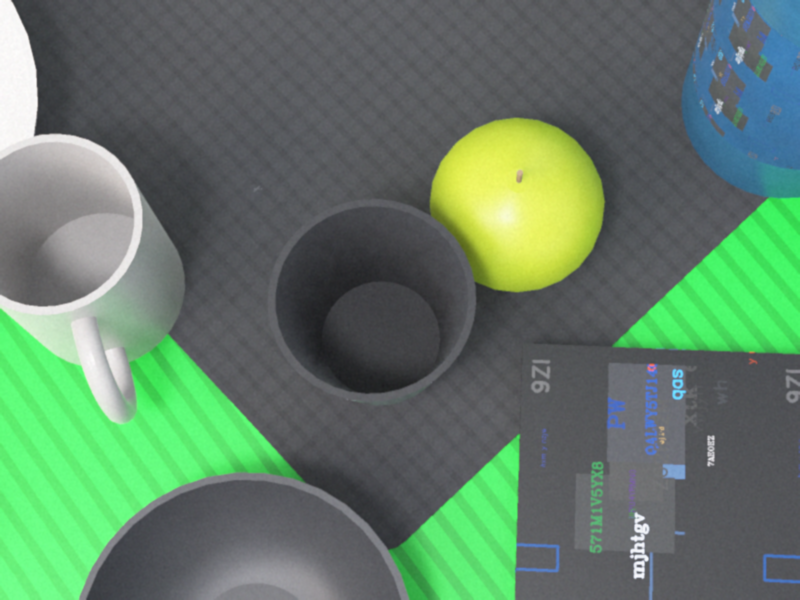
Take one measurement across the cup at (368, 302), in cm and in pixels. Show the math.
Actual span ≈ 8.1 cm
Opposite edges: (299, 373), (444, 227)
Apparent span = √((444 - 299)² + (373 - 227)²) = 206 px
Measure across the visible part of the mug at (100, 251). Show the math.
Actual span ≈ 7.1 cm
Opposite edges: (23, 327), (148, 205)
Apparent span = √((148 - 23)² + (327 - 205)²) = 175 px
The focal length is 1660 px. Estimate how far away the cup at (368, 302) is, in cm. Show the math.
Depth = focal length × actual span / apparent span = 1660 × 8.1 / 206 = 65.3 cm
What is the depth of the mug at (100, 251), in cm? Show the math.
Depth = focal length × actual span / apparent span = 1660 × 7.1 / 175 = 67.3 cm
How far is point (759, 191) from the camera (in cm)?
72.6
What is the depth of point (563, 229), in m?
0.67
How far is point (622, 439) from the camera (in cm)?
69.5
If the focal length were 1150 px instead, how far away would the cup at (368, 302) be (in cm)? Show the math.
Depth = focal length × actual span / apparent span = 1150 × 8.1 / 206 = 45.2 cm
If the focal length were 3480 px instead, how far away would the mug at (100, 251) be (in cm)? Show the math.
Depth = focal length × actual span / apparent span = 3480 × 7.1 / 175 = 141.2 cm
